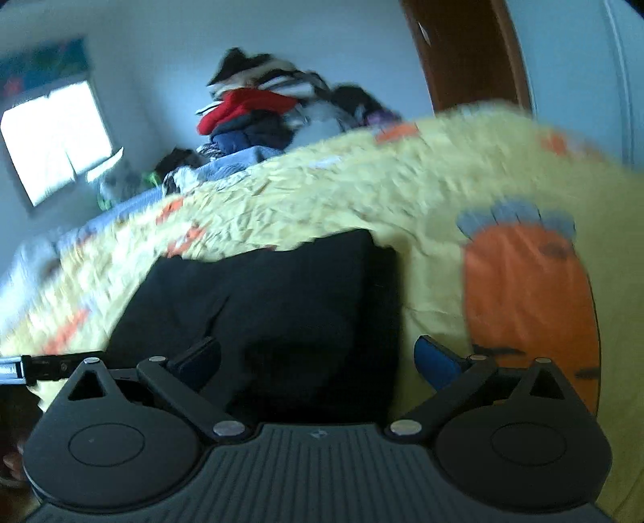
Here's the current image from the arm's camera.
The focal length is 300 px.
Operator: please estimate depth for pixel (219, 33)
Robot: Around 188.2cm.
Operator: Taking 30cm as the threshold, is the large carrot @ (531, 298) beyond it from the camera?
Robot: No
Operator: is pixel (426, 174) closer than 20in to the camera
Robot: Yes
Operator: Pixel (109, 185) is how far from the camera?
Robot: Roughly 190.7cm from the viewpoint.
